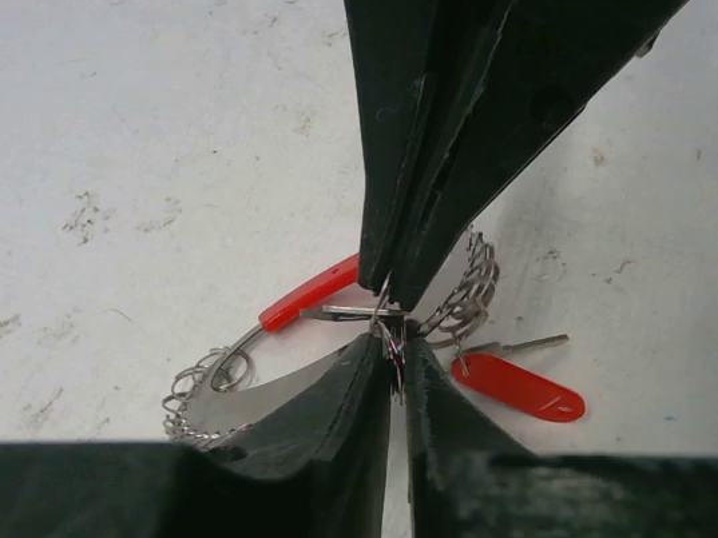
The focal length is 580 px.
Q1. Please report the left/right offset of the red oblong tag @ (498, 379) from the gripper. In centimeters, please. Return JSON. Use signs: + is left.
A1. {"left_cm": -4}

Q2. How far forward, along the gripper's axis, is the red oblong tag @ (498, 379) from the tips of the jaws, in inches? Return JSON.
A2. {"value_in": 1}

